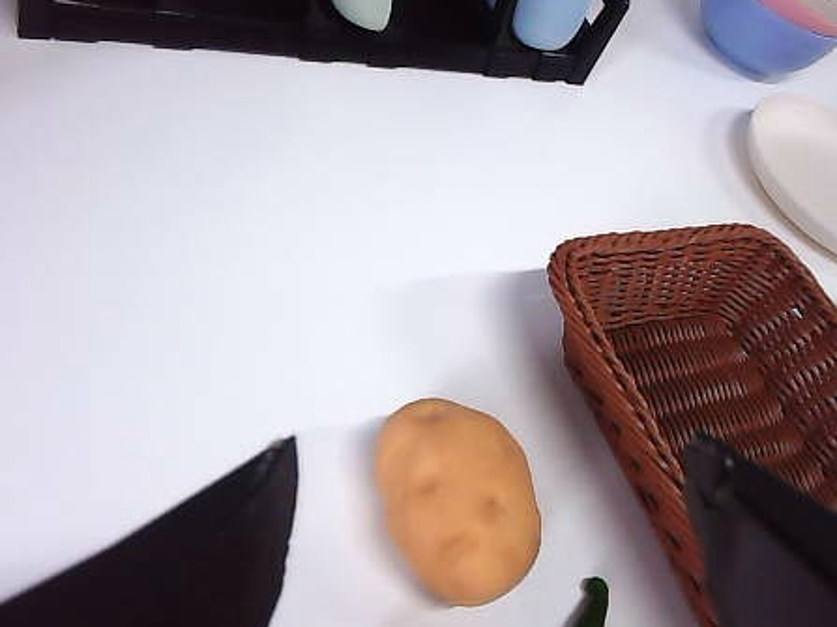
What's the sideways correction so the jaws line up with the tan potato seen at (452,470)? 1.7 centimeters left.
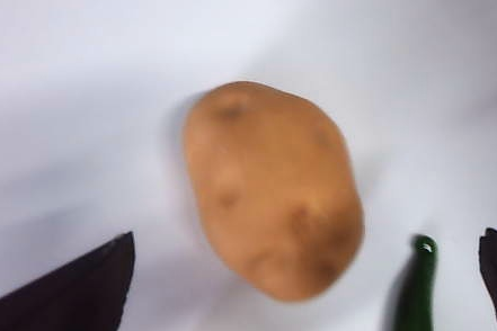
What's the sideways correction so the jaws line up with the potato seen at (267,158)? 1.5 centimeters left.
